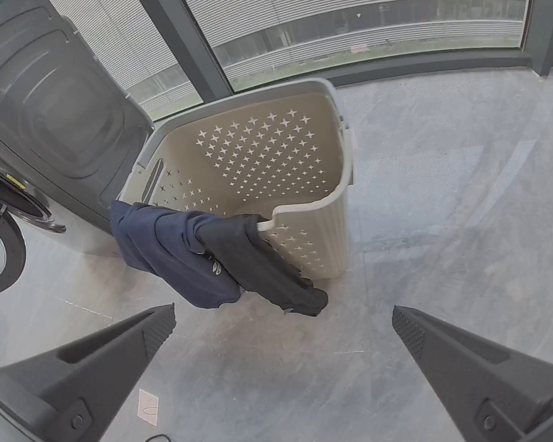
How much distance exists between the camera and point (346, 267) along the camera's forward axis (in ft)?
1.732

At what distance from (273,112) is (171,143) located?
0.772ft

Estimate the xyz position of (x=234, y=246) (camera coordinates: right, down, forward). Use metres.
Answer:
(-0.053, 0.033, 0.297)

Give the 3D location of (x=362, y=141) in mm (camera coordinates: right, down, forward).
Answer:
(279, -253, 697)

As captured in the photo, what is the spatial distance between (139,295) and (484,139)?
1217 millimetres

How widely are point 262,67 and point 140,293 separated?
101.4 centimetres

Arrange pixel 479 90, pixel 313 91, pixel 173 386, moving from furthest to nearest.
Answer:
1. pixel 479 90
2. pixel 173 386
3. pixel 313 91

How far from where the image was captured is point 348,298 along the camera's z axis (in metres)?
0.510

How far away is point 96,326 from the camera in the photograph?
0.700m

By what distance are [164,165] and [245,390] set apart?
540 millimetres

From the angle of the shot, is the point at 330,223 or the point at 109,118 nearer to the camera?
the point at 330,223

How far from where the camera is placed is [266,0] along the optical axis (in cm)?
62.8

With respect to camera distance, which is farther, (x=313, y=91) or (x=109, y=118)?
(x=109, y=118)

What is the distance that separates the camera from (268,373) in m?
0.489

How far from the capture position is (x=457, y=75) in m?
0.691

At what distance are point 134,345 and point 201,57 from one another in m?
0.994

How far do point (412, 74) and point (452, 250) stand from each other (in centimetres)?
75.7

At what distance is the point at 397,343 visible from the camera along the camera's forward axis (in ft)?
1.418

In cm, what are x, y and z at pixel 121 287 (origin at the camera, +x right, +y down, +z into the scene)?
(-55.8, 25.5, 74.7)

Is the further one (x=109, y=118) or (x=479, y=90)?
(x=479, y=90)

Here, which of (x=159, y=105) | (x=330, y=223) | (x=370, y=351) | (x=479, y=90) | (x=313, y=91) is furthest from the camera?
(x=159, y=105)

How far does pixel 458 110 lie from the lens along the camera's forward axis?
24.49 inches

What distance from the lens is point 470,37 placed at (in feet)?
2.061
